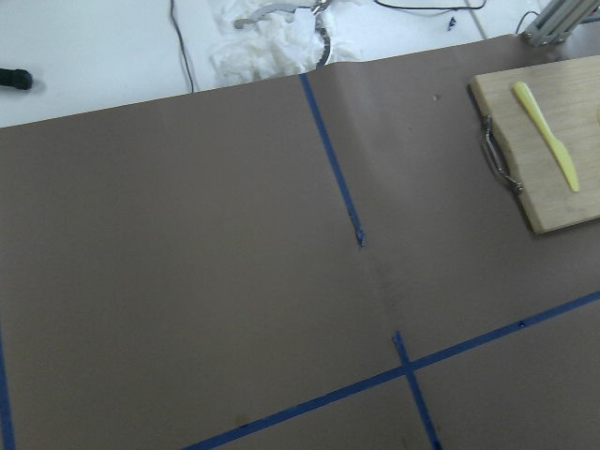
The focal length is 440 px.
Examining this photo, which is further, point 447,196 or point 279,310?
point 447,196

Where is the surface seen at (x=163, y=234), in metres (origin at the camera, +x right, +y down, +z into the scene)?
(-0.156, 0.008, 0.497)

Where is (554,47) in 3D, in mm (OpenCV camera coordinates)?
(393, -279, 672)

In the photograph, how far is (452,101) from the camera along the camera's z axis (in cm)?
61.9

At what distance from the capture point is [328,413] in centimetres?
46.5

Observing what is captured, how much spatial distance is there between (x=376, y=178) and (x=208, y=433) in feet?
1.16

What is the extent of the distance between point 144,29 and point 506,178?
23.40 inches

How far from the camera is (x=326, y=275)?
0.51 meters

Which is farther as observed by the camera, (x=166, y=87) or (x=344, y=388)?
(x=166, y=87)

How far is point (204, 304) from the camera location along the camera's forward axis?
480 mm

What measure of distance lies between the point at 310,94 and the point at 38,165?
34.2cm

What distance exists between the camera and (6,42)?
2.137 feet

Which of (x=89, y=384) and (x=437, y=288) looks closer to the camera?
(x=89, y=384)

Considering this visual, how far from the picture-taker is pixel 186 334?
0.47m

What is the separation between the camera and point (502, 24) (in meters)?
0.82

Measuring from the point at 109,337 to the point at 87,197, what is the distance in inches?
6.31

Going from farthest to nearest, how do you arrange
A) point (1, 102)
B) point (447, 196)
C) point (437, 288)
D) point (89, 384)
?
1. point (1, 102)
2. point (447, 196)
3. point (437, 288)
4. point (89, 384)

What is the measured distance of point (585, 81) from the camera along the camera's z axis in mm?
648

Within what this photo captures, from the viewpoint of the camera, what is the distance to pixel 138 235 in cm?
49.2

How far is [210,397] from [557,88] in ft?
2.06

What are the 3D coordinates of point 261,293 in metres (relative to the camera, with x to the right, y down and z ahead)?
(-0.045, 0.075, 0.494)

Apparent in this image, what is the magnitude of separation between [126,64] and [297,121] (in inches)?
12.05

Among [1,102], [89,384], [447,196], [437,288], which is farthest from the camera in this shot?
[1,102]
